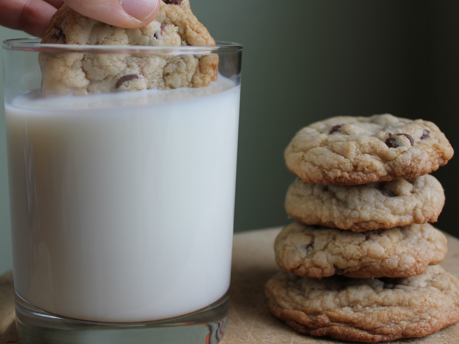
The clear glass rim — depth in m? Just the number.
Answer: 0.254
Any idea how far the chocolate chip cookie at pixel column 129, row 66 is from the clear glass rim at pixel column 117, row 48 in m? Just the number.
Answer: 0.008
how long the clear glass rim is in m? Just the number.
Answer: 0.078
